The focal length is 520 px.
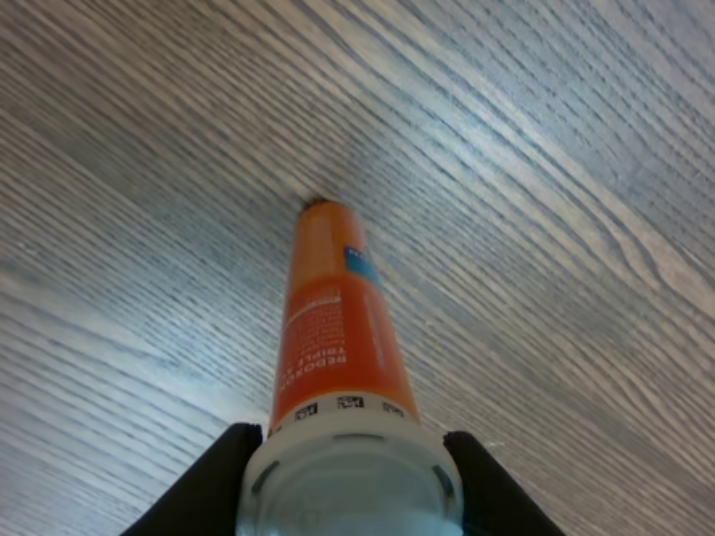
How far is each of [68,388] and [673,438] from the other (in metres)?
0.274

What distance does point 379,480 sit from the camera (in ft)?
0.231

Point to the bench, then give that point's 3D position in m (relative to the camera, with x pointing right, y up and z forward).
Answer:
[21,168], at (-0.122, 0.036, 0.186)

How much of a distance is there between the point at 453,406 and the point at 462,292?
0.055 metres

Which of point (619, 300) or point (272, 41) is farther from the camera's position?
point (619, 300)

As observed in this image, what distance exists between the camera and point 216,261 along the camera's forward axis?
0.202 meters

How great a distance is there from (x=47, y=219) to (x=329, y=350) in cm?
15.2

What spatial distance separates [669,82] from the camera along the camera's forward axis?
7.41 inches

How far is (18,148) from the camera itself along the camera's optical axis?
7.22 inches

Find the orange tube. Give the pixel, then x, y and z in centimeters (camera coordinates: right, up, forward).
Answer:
(332, 324), at (-0.5, -1.1, 10.6)

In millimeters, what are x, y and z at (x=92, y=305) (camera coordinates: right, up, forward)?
(-106, -15, 206)

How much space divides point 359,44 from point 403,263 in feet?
0.268

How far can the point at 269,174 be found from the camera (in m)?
0.192

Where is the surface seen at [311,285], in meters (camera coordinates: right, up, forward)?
(-0.012, -0.004, 0.131)

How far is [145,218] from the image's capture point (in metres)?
0.195

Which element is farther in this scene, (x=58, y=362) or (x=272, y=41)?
(x=58, y=362)

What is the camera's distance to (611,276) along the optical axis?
214 millimetres

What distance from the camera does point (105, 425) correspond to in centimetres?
22.6

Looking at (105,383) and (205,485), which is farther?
(105,383)
